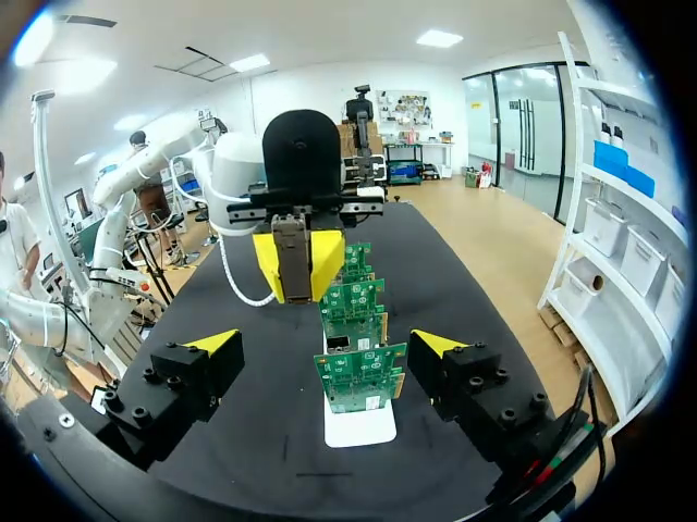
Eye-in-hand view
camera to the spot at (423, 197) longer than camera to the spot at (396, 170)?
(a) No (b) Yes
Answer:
(a) No
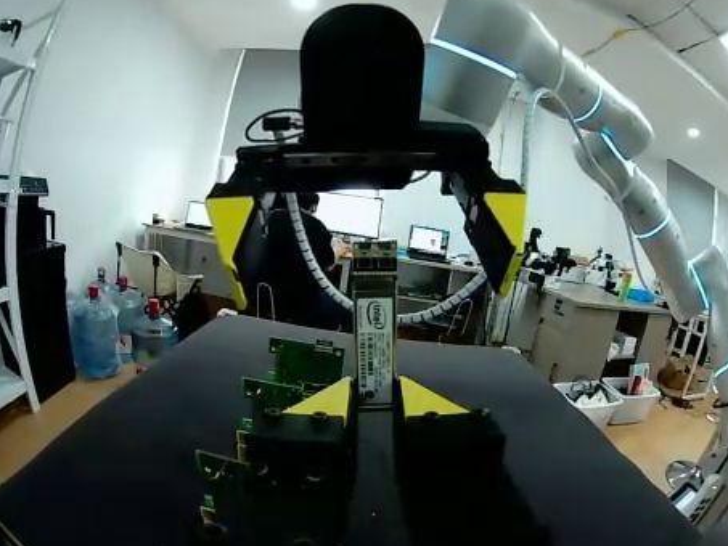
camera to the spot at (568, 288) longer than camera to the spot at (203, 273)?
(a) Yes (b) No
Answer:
(b) No
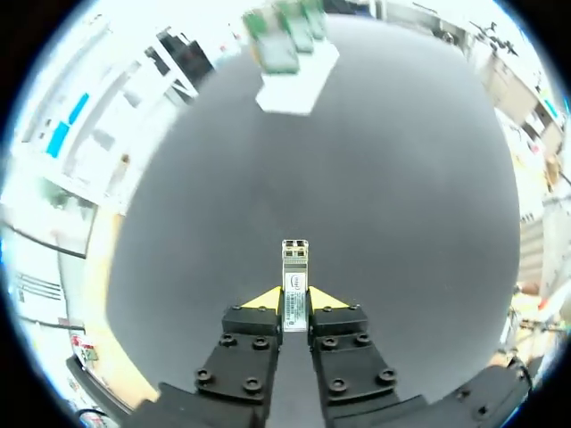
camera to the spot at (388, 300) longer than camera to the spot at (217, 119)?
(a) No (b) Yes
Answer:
(a) No
